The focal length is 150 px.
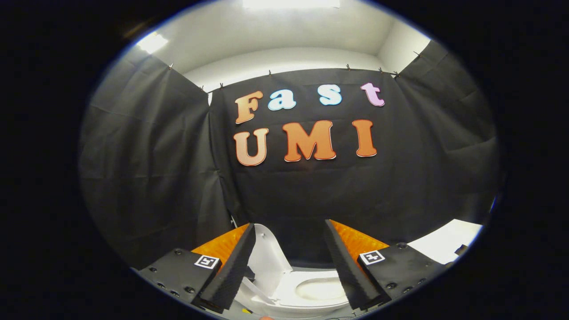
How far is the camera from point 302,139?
41.32 inches

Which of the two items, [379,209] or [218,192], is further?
[218,192]

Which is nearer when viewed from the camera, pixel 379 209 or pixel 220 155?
pixel 379 209

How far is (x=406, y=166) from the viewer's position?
0.87 metres

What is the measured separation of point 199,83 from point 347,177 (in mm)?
2182

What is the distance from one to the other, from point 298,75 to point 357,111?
25.42 inches

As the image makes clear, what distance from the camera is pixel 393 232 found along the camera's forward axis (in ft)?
2.83

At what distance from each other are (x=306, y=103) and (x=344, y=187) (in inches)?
31.34

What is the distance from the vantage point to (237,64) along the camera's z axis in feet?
4.34

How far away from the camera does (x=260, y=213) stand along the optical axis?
1145mm

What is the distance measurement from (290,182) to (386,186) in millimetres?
744

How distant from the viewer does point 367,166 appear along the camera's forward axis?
0.95 meters

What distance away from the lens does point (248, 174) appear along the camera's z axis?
3.837 feet

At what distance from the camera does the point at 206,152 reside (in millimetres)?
1192

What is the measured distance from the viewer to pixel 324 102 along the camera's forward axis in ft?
3.38

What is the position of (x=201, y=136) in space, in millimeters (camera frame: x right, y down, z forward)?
(-825, -312, 1159)

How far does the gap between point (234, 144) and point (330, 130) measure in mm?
812

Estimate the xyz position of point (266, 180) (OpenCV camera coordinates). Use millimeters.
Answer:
(-181, 129, 1125)

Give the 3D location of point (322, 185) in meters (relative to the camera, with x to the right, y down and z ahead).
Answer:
(0.236, 0.159, 1.021)

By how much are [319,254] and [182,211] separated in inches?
48.16

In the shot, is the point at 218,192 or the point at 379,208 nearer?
the point at 379,208
